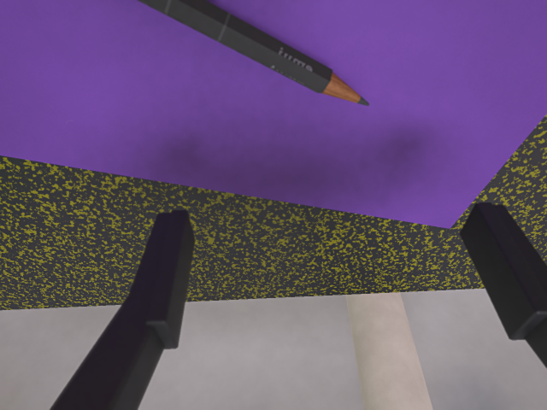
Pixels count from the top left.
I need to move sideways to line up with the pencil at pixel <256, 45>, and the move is 2.3 centimetres left.
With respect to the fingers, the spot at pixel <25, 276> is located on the left.
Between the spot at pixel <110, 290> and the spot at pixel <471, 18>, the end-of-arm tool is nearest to the spot at pixel <471, 18>.
